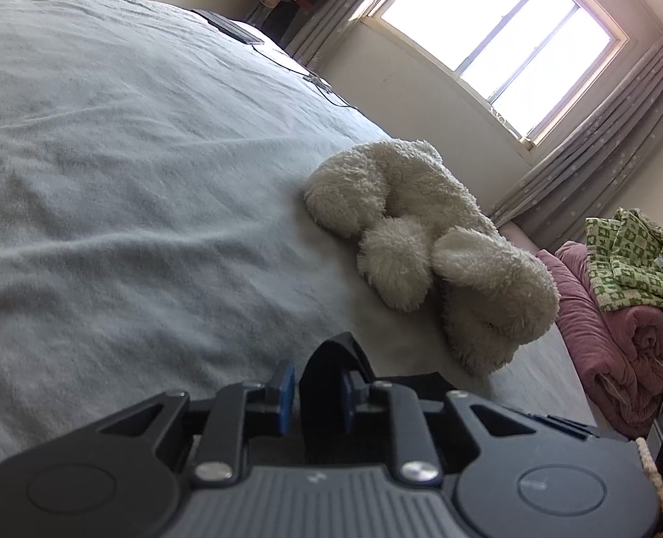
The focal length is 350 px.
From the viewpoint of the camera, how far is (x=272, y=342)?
170mm

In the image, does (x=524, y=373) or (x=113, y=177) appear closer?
(x=113, y=177)

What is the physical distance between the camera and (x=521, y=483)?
52 mm

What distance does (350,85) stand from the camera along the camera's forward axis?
6.827ft

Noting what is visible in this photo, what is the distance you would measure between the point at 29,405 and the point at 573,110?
265.2 centimetres

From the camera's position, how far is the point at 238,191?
0.248 m

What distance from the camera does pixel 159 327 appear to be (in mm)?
132

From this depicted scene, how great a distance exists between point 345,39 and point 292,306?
2318 mm

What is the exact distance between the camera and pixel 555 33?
1674 mm

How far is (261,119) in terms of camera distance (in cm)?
41.9

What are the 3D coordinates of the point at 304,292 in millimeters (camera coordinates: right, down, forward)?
(-16, 14, 216)

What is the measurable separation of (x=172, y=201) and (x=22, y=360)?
0.430 feet

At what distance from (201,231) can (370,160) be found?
206 mm

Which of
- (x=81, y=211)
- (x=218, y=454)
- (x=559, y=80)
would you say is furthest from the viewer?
(x=559, y=80)

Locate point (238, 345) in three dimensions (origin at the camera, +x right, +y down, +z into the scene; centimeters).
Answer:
(-4.2, 3.5, 15.4)

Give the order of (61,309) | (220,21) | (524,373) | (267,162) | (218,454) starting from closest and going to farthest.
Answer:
(218,454) < (61,309) < (267,162) < (524,373) < (220,21)

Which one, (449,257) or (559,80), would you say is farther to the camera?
(559,80)

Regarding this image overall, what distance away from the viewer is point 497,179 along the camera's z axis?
2.070 metres

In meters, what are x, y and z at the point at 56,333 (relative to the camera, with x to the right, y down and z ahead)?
(-0.099, 0.022, 0.097)

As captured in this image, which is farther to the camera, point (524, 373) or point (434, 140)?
point (434, 140)

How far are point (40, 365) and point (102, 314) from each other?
0.035 m

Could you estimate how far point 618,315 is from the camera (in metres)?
0.683

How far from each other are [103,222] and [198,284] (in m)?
0.059
